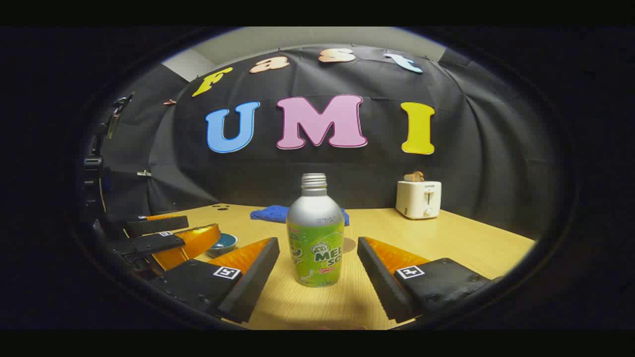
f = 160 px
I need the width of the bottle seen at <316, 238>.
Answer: Approximately 70 mm.
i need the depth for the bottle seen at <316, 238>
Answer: That's 171 mm.
